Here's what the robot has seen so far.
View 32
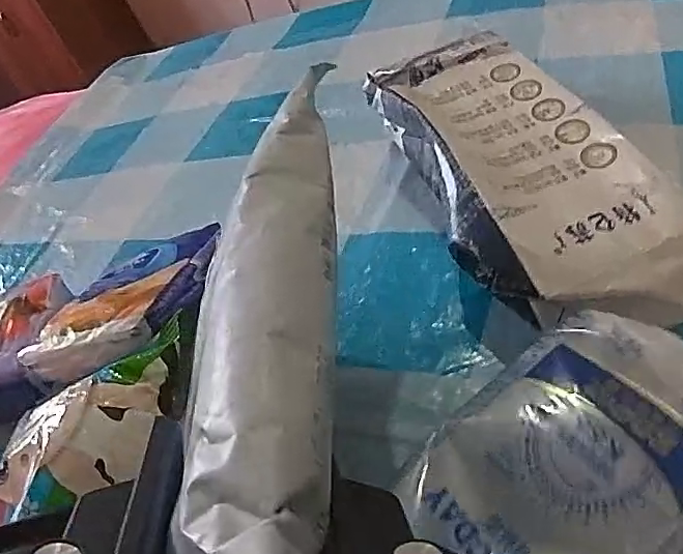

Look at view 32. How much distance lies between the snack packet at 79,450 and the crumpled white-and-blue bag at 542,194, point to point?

About 13.8 cm, straight-line.

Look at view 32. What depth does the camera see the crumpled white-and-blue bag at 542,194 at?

Approximately 17.0 cm.

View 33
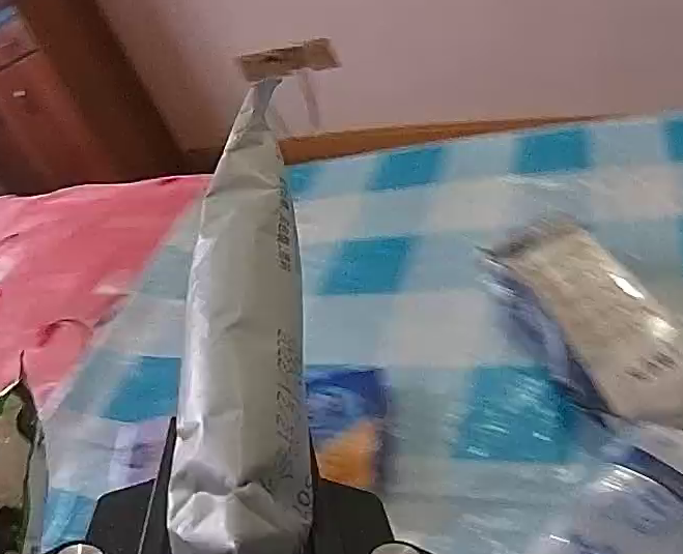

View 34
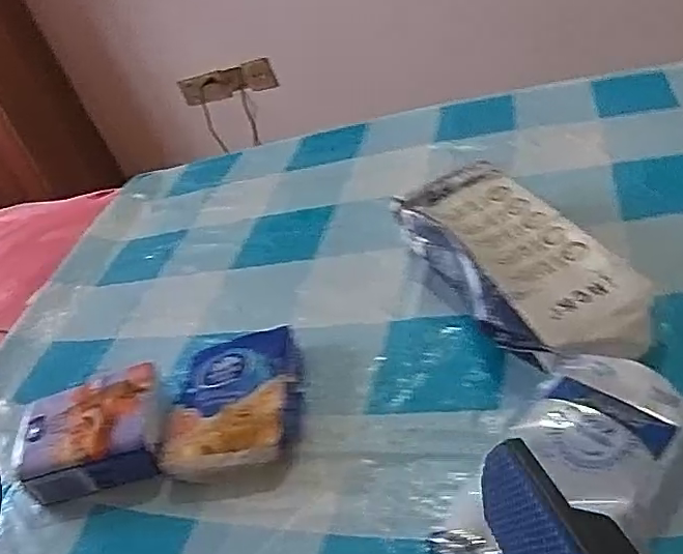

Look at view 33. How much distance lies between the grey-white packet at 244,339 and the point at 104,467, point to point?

I'd say 29.5 cm.

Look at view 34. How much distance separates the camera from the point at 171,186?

About 52.2 cm.

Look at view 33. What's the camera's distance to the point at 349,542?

It's roughly 8.6 cm from the lens.

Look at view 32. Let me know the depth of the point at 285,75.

About 35.0 cm from the camera.

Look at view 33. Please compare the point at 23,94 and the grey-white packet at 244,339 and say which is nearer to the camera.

I'd say the grey-white packet at 244,339.

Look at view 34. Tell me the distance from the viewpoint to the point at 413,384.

About 26.5 cm.

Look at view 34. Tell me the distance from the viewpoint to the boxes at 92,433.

26.3 cm from the camera.

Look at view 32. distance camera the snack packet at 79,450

I'd estimate 14.1 cm.

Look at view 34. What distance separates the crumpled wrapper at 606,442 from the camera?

Approximately 18.4 cm.

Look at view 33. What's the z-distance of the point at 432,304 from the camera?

It's roughly 36.5 cm from the lens.

